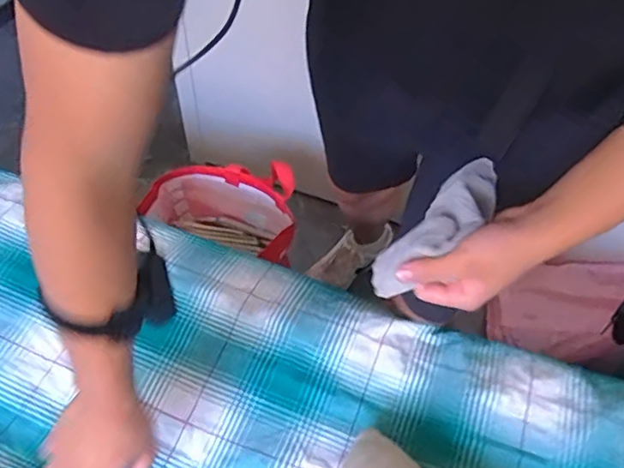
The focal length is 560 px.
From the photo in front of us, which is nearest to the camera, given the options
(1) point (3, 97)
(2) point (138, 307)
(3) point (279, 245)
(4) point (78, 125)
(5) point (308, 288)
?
(4) point (78, 125)

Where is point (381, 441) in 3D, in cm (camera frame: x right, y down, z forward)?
(7.2, 21.6, 58.4)

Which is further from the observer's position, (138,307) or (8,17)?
(8,17)

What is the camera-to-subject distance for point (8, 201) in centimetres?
77.7

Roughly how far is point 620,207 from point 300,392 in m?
0.390

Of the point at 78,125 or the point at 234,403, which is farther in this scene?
the point at 234,403

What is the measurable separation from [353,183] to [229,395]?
0.334m

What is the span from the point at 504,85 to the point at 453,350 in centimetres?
33.5

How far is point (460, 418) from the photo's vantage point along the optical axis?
25.00 inches

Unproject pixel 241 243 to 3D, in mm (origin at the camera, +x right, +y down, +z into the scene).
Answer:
(-128, 16, 1018)

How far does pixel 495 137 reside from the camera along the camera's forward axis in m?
0.519

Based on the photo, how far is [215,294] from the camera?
71.3 centimetres

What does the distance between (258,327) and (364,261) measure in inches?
20.36

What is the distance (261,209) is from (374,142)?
1.151ft

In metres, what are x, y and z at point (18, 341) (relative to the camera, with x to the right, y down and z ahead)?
(-0.357, 0.131, 0.683)

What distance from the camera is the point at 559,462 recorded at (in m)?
0.607

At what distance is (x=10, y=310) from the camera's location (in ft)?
2.301

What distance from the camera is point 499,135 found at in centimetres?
51.7

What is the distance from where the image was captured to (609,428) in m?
0.618

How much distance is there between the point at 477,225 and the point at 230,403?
353mm

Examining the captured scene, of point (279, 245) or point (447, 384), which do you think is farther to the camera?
point (279, 245)

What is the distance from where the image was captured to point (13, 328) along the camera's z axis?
2.267 ft

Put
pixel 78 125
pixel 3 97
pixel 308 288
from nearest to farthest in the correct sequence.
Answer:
1. pixel 78 125
2. pixel 308 288
3. pixel 3 97
